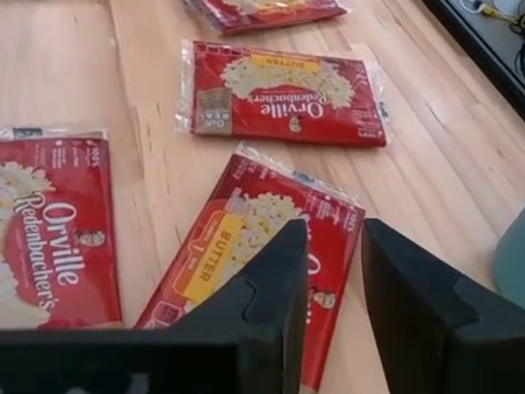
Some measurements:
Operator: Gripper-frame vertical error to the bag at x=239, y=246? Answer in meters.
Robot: down: 0.090
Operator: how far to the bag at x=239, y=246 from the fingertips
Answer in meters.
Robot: 0.173
